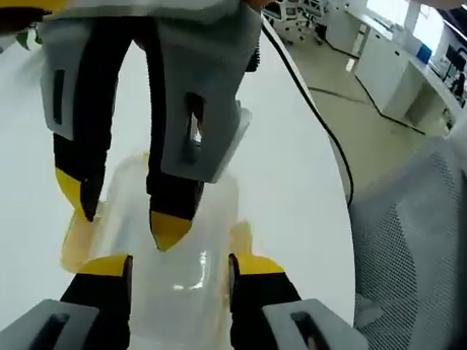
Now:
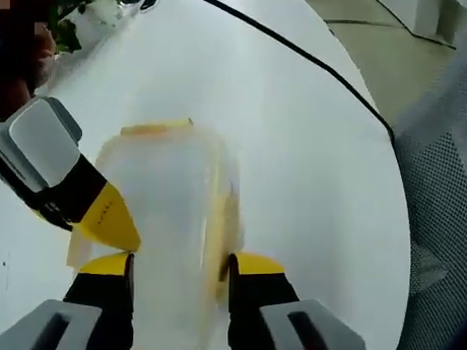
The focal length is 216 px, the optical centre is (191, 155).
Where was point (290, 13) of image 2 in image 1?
[286, 81]
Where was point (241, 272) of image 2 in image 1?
on the gripper
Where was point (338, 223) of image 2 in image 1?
[303, 260]
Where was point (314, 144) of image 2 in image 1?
[290, 198]
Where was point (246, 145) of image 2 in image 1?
[237, 188]
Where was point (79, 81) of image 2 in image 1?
hidden
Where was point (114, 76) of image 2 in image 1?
hidden
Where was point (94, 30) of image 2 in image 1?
hidden
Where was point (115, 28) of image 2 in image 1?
hidden
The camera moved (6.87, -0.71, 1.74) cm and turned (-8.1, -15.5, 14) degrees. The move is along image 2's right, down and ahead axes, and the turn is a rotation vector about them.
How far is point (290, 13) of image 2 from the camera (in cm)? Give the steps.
Same point in image 1: (286, 81)
Lens distortion: too large to triangulate
Depth ≈ 29.2 cm
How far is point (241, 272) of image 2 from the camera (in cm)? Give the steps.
Same point in image 1: it moves with the camera, so can't triangulate
Depth ≈ 8.2 cm
